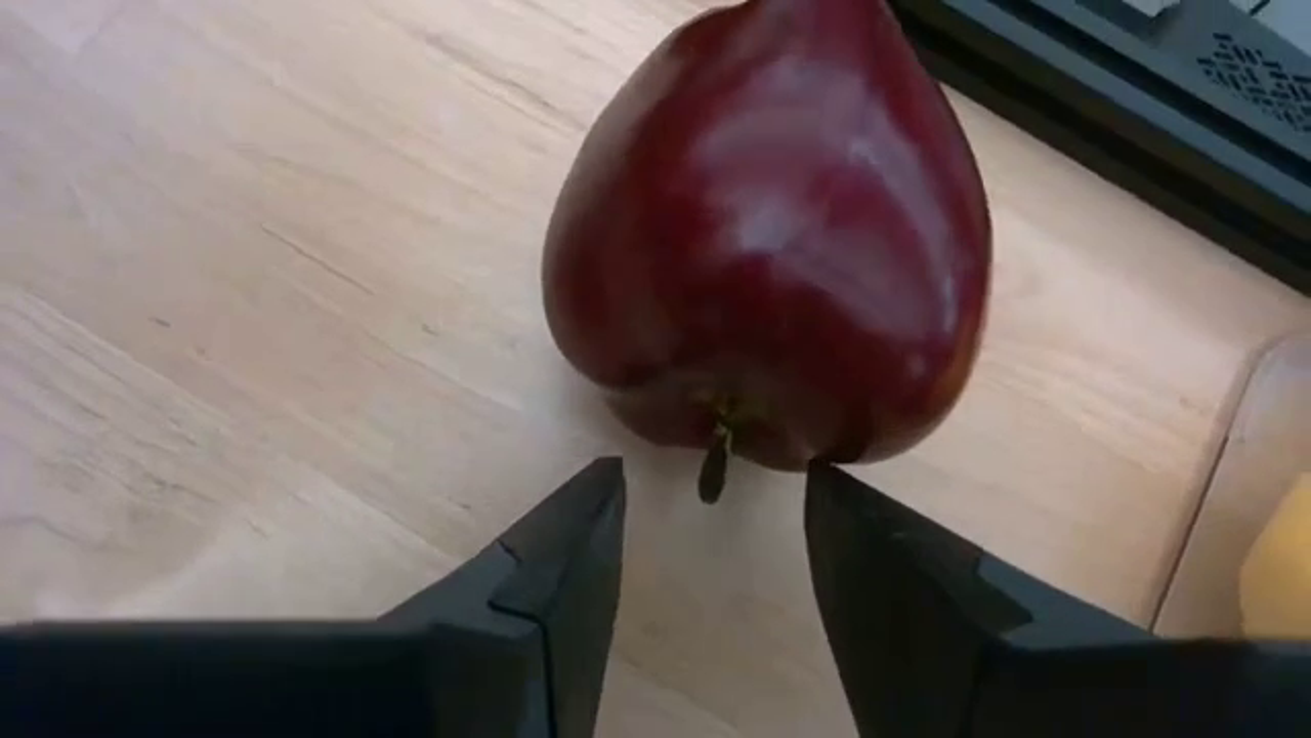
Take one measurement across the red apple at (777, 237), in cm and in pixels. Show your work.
Physical size ~ 6.6 cm
Opposite edges: (544, 291), (983, 191)
Size in the image = sqrt((983 - 544)**2 + (291 - 191)**2) = 450 px
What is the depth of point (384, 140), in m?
0.15
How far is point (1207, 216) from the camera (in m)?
0.16
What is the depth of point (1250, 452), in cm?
15.2
